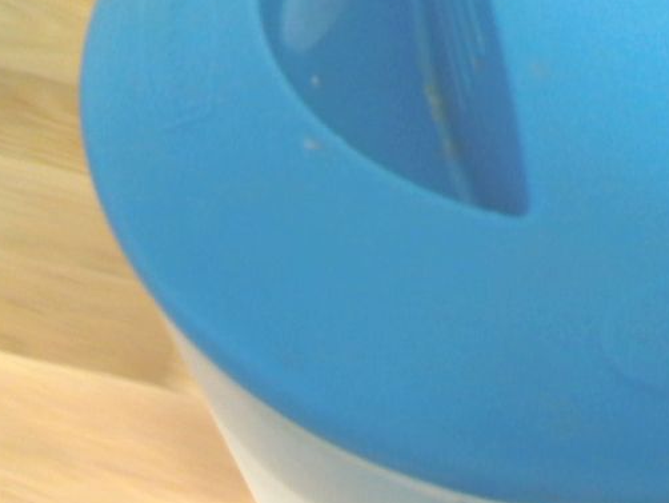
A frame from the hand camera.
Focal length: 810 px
**Question:** Are the camera and point column 56, row 76 separated by more than 60 centimeters? True or false?
**Answer:** false

**Question:** From this vantage point, how far off is point column 139, row 303? Give it in centimeters. Just the number.
**Answer:** 39.3

**Question:** Is point column 65, row 124 or point column 60, row 491 the nearer one?
**Answer:** point column 60, row 491

